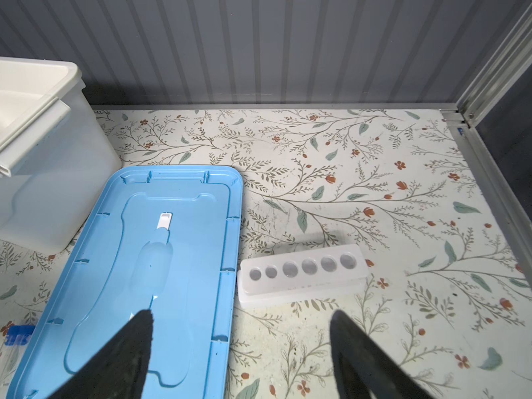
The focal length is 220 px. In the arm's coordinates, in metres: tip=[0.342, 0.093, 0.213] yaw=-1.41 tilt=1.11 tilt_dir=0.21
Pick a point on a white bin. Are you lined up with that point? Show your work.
White bin: at (25, 158)
Spot straight below the gripper: (256, 352)
Gap right in the picture ≈ -0.239 m
Gap up in the picture ≈ 0.159 m
Picture right, in the arm's axes = (cos(yaw), sin(yaw)) = (cos(-1.41), sin(-1.41)) = (0.160, -0.987)
Picture up, in the arm's axes = (-sin(yaw), cos(yaw)) = (0.987, 0.160)
Move = gap right × picture right + gap up × picture up = -0.239 × (0.160, -0.987) + 0.159 × (0.987, 0.160) = (0.119, 0.261) m
Goal = tip + move = (0.342, 0.093) + (0.119, 0.261) = (0.461, 0.354) m
Distance to move = √(0.119² + 0.261²) = 0.287 m
Lined up (within 0.02 m)? 0.287 ≥ 0.02, so no
